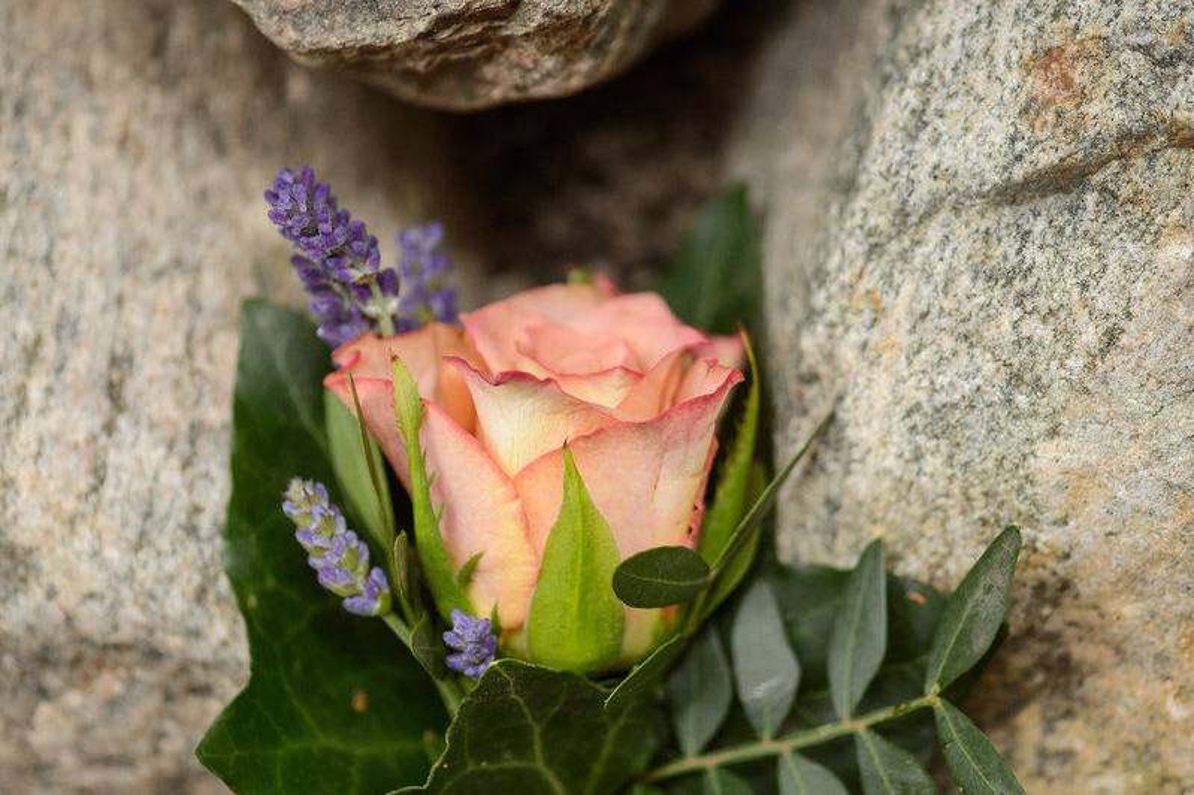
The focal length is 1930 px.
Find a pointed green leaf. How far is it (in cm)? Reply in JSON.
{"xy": [290, 620], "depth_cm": 26.5}
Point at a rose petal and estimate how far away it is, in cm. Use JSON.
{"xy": [480, 517], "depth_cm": 24.4}
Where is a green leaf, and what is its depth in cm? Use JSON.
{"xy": [423, 501], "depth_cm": 24.2}
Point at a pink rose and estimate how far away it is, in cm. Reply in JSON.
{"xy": [543, 407], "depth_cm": 23.7}
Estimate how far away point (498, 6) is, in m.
0.25
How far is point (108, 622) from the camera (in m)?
0.27
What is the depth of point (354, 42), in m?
0.25
